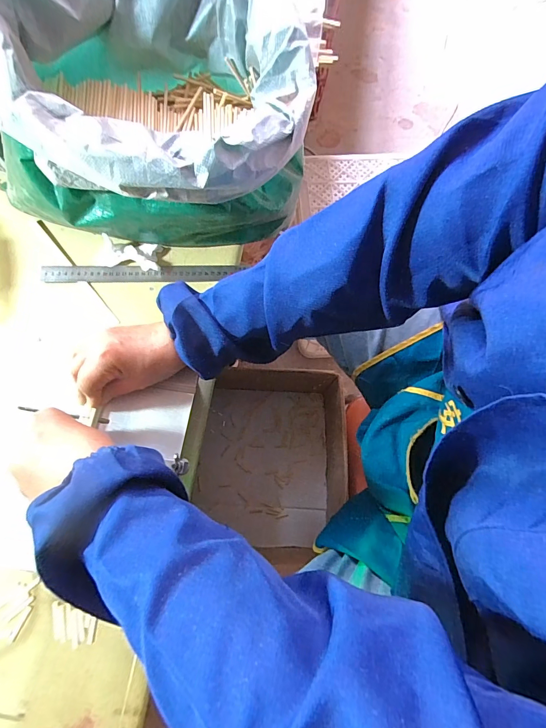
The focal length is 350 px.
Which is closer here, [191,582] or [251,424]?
[191,582]

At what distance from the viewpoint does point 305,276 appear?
1.007ft

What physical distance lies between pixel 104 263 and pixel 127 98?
237 millimetres

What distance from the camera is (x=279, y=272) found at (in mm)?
318

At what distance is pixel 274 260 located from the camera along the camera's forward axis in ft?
1.050

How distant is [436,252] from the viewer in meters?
0.252

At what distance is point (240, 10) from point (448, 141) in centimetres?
40.1

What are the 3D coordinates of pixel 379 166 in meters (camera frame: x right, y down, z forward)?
(0.340, -0.635, 1.110)

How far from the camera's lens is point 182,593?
0.207 m

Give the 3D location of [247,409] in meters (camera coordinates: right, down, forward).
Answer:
(-0.062, 0.108, 0.858)

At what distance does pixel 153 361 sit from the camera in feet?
1.184

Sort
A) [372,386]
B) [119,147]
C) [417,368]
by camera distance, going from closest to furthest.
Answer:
[119,147]
[417,368]
[372,386]

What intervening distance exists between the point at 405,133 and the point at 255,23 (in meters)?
1.375

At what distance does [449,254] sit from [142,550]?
285 millimetres

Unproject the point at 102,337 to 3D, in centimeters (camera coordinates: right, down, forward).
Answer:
(-17.3, -2.8, 35.9)

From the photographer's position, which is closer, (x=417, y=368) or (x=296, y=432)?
(x=417, y=368)

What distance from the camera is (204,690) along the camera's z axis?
0.172 metres

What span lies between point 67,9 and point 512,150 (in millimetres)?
534

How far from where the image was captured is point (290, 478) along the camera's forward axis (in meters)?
0.821

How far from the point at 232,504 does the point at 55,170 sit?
686mm

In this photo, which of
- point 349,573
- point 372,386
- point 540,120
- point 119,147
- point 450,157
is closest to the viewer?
point 540,120

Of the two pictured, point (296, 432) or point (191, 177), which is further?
point (296, 432)

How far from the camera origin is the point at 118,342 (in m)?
0.351
